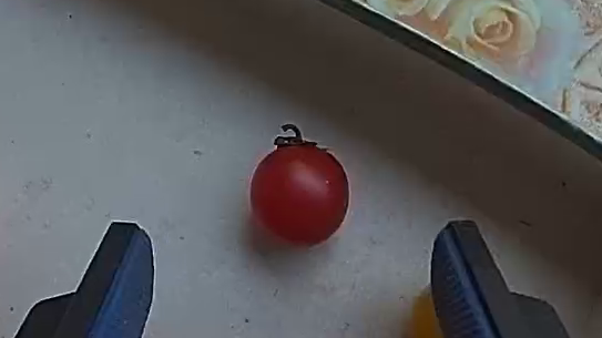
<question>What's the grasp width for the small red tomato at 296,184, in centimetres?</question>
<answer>2.2 cm</answer>
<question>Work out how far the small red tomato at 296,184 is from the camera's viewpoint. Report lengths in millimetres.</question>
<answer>142 mm</answer>
